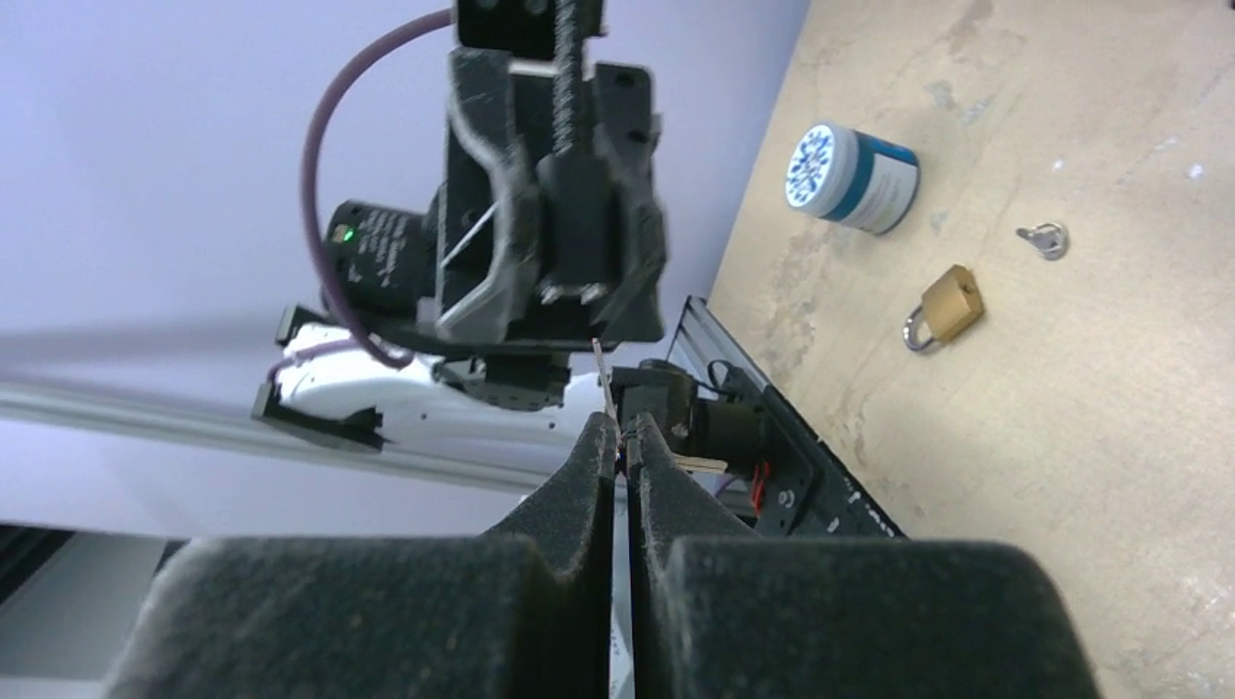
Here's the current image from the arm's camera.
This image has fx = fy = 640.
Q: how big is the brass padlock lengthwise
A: Around 6.0 centimetres long.
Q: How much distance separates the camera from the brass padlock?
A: Roughly 37.2 centimetres from the viewpoint.
